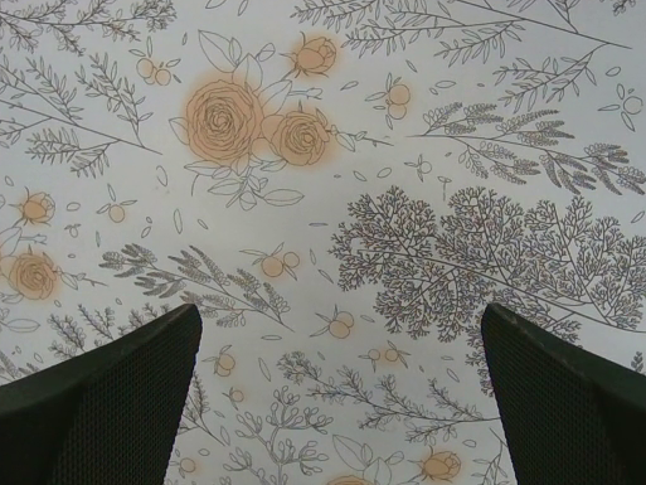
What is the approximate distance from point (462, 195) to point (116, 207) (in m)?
0.18

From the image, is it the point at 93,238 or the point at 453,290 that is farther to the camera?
the point at 93,238

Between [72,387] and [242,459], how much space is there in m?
0.22

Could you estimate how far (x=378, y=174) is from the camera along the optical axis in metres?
0.24

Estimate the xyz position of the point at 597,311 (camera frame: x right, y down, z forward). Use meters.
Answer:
(0.134, 0.034, 0.234)

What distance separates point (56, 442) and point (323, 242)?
183 mm

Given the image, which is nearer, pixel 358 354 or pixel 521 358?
pixel 521 358

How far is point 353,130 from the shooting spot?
0.24m

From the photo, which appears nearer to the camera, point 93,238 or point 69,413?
point 69,413

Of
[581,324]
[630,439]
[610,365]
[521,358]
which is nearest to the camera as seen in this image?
[630,439]

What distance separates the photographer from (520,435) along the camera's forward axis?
0.12 m

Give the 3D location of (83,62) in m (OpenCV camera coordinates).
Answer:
(-0.123, -0.093, 0.260)

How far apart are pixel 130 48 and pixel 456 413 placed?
25.1 centimetres

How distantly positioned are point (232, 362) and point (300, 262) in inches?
2.68

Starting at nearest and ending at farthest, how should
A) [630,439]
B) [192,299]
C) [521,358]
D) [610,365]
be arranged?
[630,439], [610,365], [521,358], [192,299]

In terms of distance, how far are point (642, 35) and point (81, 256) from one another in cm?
30.0

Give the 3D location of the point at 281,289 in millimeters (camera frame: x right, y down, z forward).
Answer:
(-22, 24, 260)

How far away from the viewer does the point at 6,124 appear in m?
0.27

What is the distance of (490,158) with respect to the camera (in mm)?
233

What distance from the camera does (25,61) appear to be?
0.870 ft

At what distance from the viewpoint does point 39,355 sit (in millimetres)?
290

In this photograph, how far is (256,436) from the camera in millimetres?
275

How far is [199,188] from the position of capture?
0.851 feet
